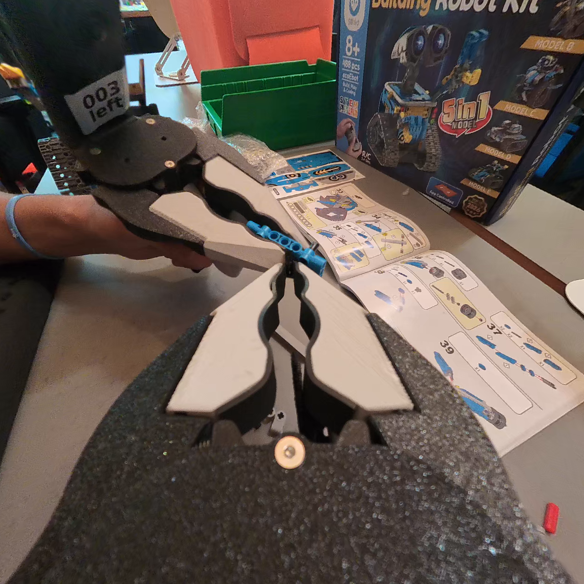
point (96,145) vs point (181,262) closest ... point (96,145)
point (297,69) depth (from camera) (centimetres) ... 58.6
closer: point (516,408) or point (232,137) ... point (516,408)
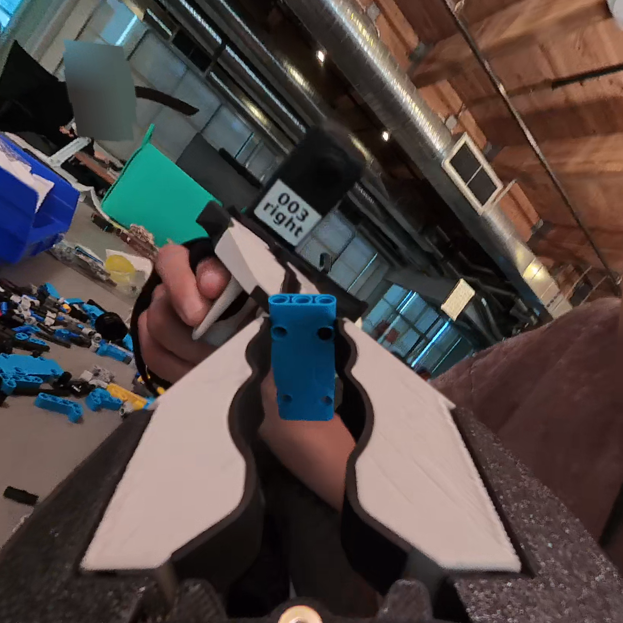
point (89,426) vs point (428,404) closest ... point (428,404)
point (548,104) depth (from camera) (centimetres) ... 372.0
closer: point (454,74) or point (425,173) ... point (454,74)
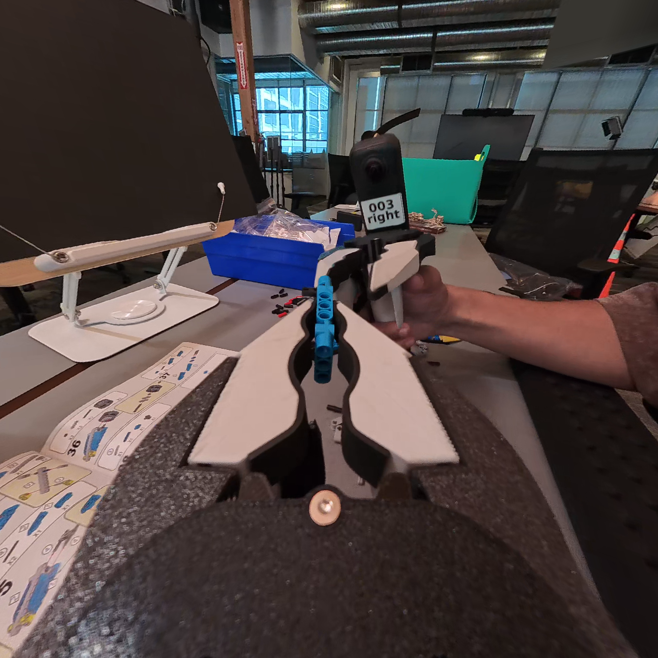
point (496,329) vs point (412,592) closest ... point (412,592)
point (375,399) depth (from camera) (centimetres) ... 7.9
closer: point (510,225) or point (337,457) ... point (337,457)
